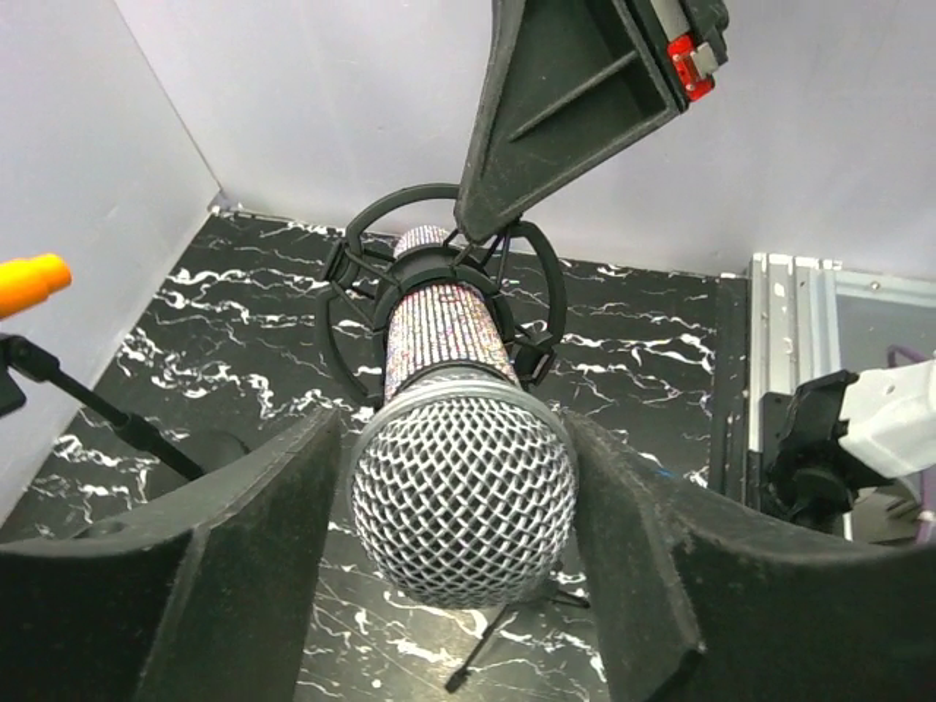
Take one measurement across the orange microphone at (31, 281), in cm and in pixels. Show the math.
Actual span ≈ 2.9 cm
Endpoints: (26, 260), (37, 304)
Span in pixels = √((37 − 26)² + (304 − 260)²) = 45 px
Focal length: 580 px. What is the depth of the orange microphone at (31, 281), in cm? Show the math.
Depth = focal length × actual span ÷ span in pixels = 580 × 2.9 ÷ 45 = 37.4 cm
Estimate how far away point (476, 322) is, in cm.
17.2
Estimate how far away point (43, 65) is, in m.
0.573
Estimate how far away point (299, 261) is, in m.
0.766
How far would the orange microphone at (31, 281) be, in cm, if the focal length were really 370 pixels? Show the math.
Depth = focal length × actual span ÷ span in pixels = 370 × 2.9 ÷ 45 = 23.8 cm
